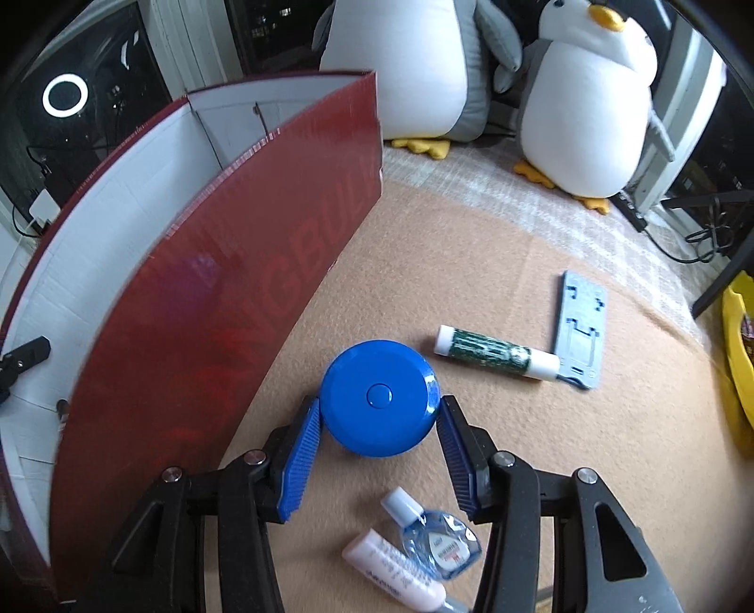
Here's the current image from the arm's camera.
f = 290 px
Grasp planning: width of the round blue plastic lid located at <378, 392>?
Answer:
1.8 in
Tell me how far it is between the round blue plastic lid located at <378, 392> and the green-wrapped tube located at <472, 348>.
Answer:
2.3 in
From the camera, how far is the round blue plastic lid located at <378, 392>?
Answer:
4.4 in
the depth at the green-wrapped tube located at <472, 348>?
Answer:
5.6 in
